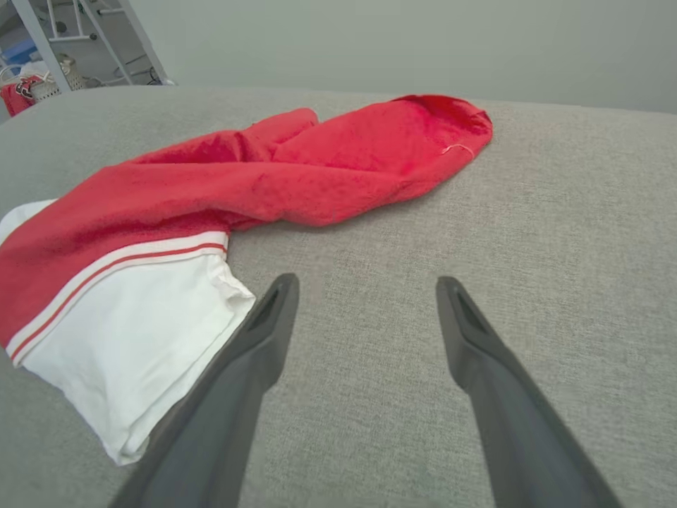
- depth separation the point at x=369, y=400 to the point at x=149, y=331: 2.8 centimetres
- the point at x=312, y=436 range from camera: 17.8 centimetres
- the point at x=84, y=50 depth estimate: 189.1 centimetres
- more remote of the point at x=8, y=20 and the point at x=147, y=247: The point at x=8, y=20
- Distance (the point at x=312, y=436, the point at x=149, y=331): 11.5 centimetres
